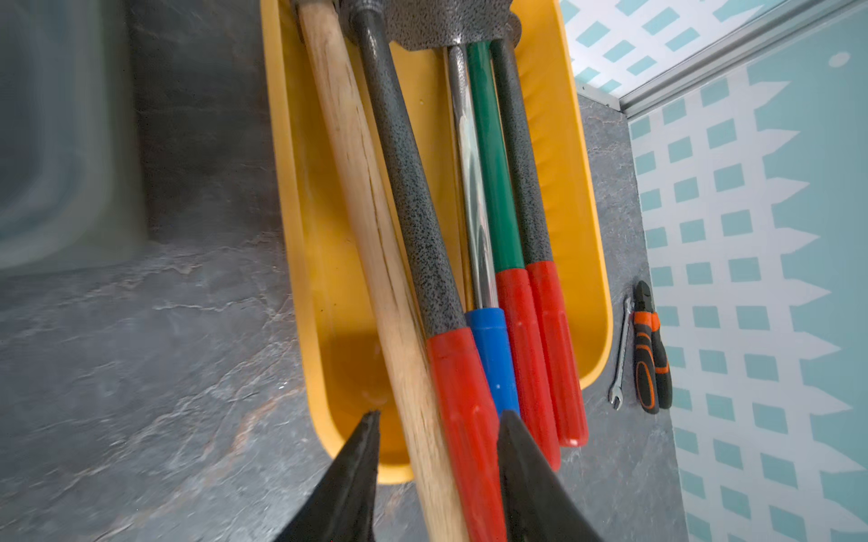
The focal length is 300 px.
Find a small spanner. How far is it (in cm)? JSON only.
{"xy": [622, 351], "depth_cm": 39.2}
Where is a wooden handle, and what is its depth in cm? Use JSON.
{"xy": [360, 188], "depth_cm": 17.6}
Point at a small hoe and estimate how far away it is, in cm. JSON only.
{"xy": [412, 211], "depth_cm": 17.4}
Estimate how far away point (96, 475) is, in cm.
15.0
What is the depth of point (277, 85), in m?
0.145
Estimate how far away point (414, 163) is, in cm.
18.5
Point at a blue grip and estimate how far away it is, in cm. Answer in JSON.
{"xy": [493, 357], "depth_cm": 17.6}
